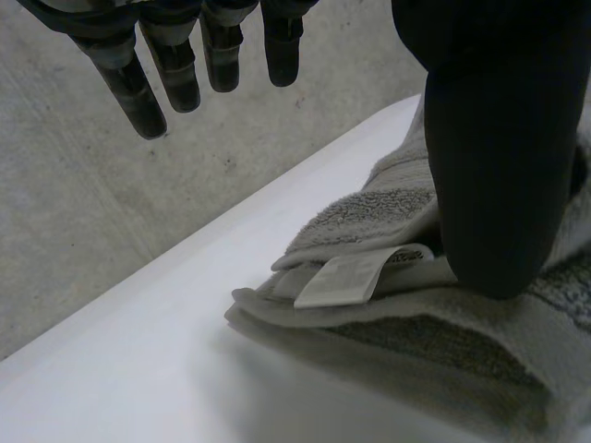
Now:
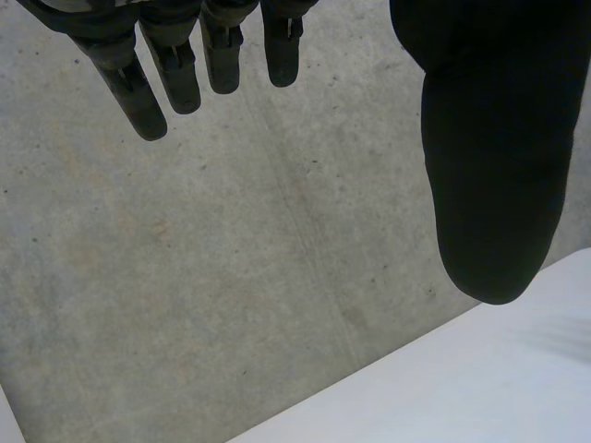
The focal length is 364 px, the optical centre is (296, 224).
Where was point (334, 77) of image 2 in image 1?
out of view
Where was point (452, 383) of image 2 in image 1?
[234, 235]
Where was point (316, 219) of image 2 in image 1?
[49, 73]
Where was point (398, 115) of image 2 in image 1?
out of view
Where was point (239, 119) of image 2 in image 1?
out of view
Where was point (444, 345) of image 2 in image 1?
[242, 210]
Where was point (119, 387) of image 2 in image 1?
out of view
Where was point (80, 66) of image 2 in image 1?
out of view
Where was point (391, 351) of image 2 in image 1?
[190, 234]
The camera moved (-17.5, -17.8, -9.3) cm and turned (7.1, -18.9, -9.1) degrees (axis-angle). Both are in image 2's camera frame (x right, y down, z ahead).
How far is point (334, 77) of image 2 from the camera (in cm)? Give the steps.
Same point in image 1: out of view, so can't triangulate
Depth by eye ≈ 75.6 cm
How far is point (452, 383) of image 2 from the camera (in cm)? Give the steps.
Same point in image 1: (234, 235)
Lens distortion: small
Corrected for the turn = (234, 235) rotated by (-7.1, 18.9, 9.1) degrees = (350, 280)
Shift in y = 280 − 383 = -103 px
Pixels from centre = 280 − 224 = 56 px
Depth = (focal length × move down − pixels from centre × move ahead) / shift = (364 × (-17.8) − 56 × (-9.3)) / (-103) = (-6479.2 − (-520.8)) / (-103) = -5958.4 / (-103) = 57.8 cm
